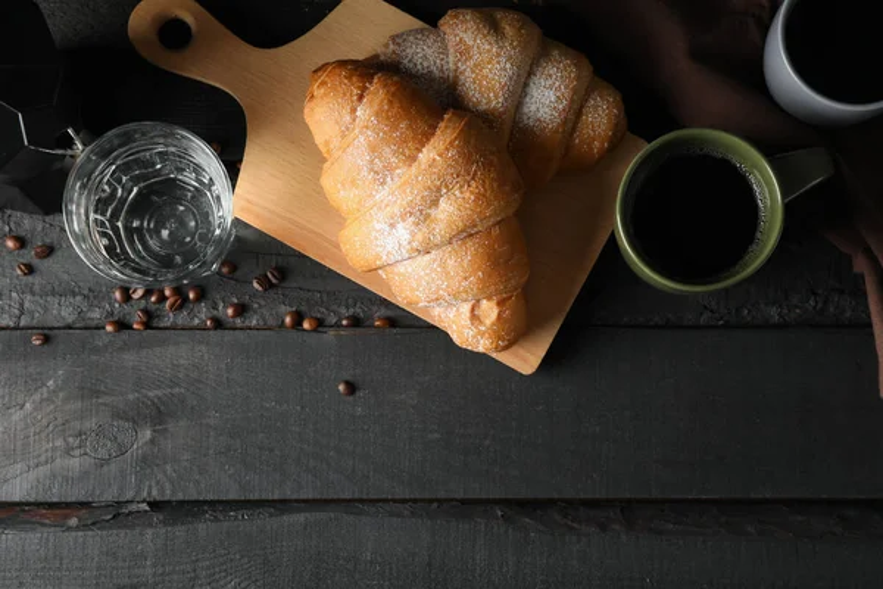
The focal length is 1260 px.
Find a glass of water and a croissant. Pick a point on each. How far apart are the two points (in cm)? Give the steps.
Glass of water: at (149, 206), depth ≈ 69.6 cm
Croissant: at (423, 199), depth ≈ 60.6 cm
Gap across the image ≈ 15.3 cm
Depth gap = 69.6 - 60.6 = 9.0 cm
Total distance = √(gap across the image² + depth gap²) = √(15.3² + 9.0²) = 17.8 cm
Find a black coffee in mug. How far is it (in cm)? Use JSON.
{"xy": [695, 215], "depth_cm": 63.5}
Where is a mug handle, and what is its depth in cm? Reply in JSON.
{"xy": [801, 170], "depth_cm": 60.8}
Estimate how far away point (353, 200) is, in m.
0.624
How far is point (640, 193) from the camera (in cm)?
63.5
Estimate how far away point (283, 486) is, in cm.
69.4
